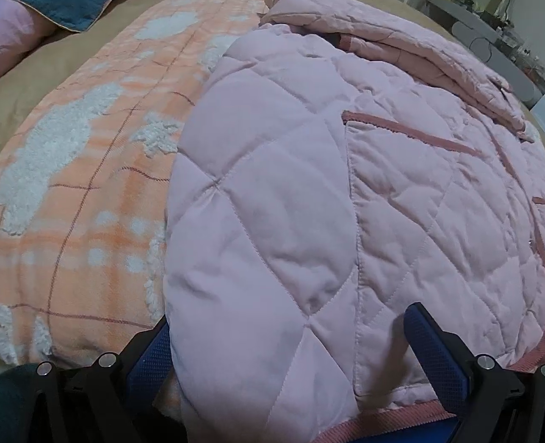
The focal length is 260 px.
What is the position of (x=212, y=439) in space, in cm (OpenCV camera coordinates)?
(-2.3, 7.3, 6.4)

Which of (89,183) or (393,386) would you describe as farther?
(89,183)

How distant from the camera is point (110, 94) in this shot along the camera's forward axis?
175mm

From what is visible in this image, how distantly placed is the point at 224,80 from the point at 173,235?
10.9 cm

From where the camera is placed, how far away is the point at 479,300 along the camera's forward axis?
109 millimetres

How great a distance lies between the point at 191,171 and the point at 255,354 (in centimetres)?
7.6

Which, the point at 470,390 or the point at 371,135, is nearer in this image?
the point at 470,390

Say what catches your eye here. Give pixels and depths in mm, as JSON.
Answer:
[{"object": "pale pink quilted jacket", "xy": [380, 203], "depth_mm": 121}]

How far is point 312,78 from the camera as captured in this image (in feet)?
0.530

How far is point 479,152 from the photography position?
0.177m

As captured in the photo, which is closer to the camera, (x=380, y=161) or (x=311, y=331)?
(x=311, y=331)

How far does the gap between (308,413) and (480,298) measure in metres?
0.115

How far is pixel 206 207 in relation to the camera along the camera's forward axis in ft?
0.319

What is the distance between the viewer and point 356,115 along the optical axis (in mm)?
148

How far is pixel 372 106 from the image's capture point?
163mm

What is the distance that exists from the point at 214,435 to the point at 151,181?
0.396 ft

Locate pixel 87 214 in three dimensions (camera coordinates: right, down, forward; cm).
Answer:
(-10.2, -0.5, 11.7)

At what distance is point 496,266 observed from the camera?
11.8cm
